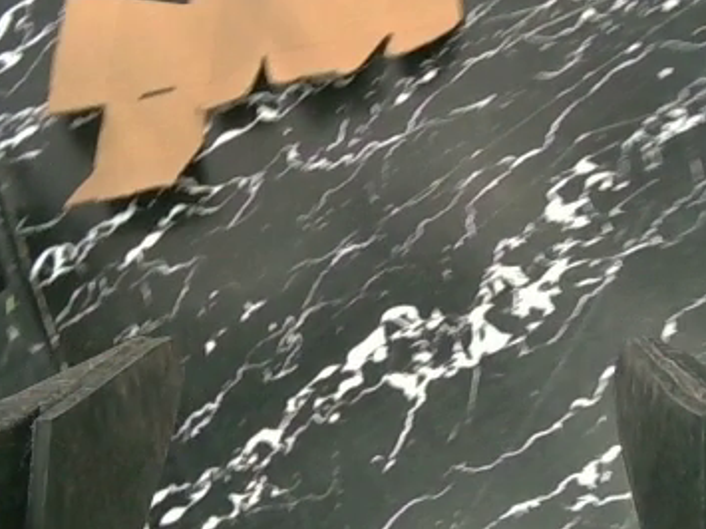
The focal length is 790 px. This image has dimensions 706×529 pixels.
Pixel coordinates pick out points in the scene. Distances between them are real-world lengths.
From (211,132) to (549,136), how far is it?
239mm

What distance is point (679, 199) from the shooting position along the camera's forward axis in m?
0.40

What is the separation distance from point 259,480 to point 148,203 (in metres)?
0.22

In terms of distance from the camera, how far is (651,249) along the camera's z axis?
1.315ft

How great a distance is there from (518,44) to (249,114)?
0.620 feet

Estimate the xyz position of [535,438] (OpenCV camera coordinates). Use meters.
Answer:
(0.093, 0.088, 0.389)

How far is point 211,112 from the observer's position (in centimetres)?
56.4

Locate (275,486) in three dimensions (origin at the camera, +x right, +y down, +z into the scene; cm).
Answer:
(-4.2, 12.2, 43.8)

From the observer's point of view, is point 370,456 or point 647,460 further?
point 370,456

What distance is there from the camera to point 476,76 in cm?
48.6

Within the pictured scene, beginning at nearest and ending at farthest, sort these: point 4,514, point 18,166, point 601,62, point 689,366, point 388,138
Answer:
point 4,514 < point 689,366 < point 601,62 < point 388,138 < point 18,166

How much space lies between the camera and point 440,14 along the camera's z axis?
512 mm

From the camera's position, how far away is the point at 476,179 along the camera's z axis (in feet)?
1.50

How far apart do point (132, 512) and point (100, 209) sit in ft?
1.53

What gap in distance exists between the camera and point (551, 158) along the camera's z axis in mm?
444

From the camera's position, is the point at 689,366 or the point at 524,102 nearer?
the point at 689,366

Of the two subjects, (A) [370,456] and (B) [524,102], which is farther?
(B) [524,102]

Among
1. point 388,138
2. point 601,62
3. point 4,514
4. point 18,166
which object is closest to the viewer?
point 4,514

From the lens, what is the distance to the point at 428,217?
0.46 m

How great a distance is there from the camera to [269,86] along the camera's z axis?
1.809 ft

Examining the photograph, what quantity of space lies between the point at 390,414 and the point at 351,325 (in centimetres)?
5.9

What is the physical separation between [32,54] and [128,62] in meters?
0.11

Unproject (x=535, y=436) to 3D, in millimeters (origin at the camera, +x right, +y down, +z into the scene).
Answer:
(93, 87, 389)
